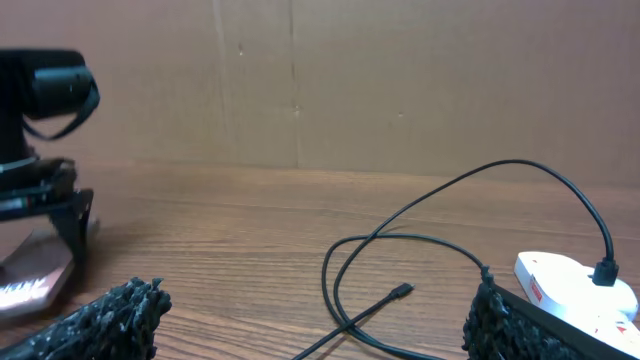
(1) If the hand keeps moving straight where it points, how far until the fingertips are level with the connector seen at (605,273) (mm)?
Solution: About 137 millimetres
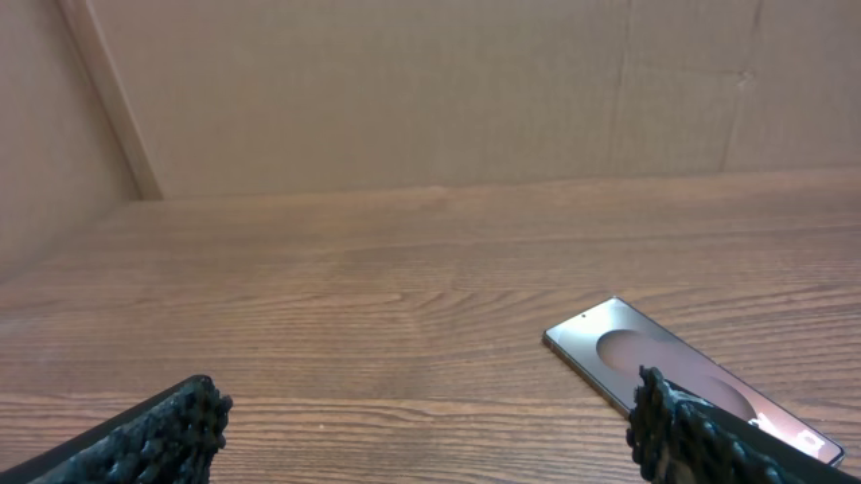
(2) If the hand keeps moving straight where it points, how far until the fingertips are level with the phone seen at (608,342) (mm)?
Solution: About 183 millimetres
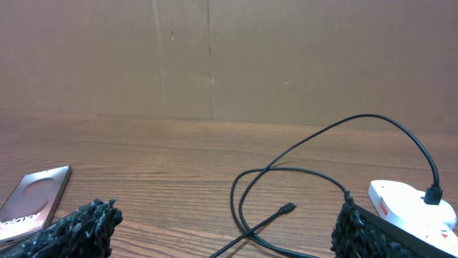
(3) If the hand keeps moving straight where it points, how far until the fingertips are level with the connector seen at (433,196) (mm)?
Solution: About 137 millimetres
